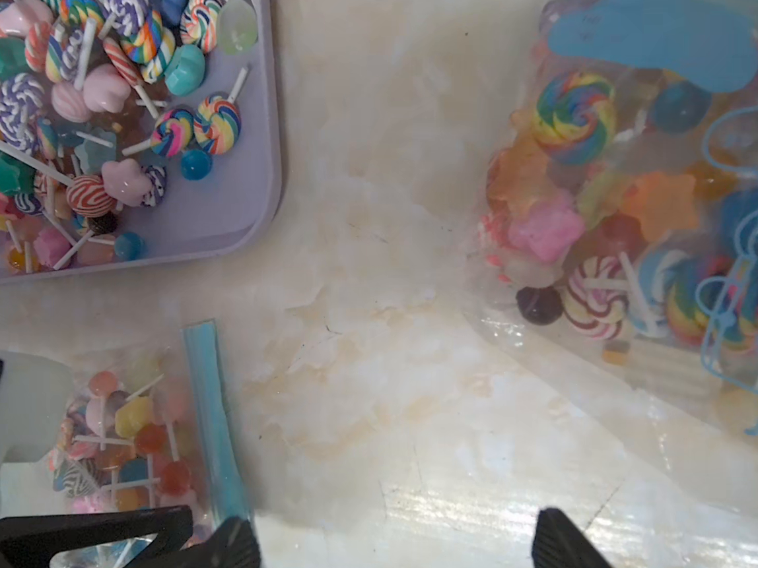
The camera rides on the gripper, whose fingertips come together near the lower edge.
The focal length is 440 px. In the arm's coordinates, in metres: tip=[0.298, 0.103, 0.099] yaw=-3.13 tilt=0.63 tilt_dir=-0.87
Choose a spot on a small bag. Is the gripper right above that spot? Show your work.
Small bag: pixel (132, 427)
Spot straight below the gripper: (495, 429)
Error right in the picture: about -0.220 m
Error up in the picture: about -0.025 m
Picture right, in the arm's axes = (cos(yaw), sin(yaw)) = (cos(-3.13), sin(-3.13)) = (-1.000, -0.012)
Picture up, in the arm's axes = (-sin(yaw), cos(yaw)) = (0.012, -1.000)
Move = error right * picture right + error up * picture up = -0.220 * (-1.000, -0.012) + (-0.025) * (0.012, -1.000) = (0.220, 0.028) m
New position = tip + move = (0.298, 0.103) + (0.220, 0.028) = (0.518, 0.131) m
Distance to move = sqrt(0.220^2 + 0.028^2) = 0.222 m
Lined up (within 0.02 m)? 0.222 >= 0.02, so no
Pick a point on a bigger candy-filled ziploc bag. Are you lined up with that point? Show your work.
Bigger candy-filled ziploc bag: pixel (735, 216)
Spot straight below the gripper: (495, 429)
Error right in the picture: about 0.076 m
Error up in the picture: about 0.072 m
Picture right, in the arm's axes = (cos(yaw), sin(yaw)) = (cos(-3.13), sin(-3.13)) = (-1.000, -0.012)
Picture up, in the arm's axes = (-sin(yaw), cos(yaw)) = (0.012, -1.000)
Move = error right * picture right + error up * picture up = 0.076 * (-1.000, -0.012) + 0.072 * (0.012, -1.000) = (-0.075, -0.073) m
New position = tip + move = (0.298, 0.103) + (-0.075, -0.073) = (0.223, 0.030) m
Distance to move = sqrt((-0.075)^2 + (-0.073)^2) = 0.105 m
Lined up (within 0.02 m)? 0.105 >= 0.02, so no
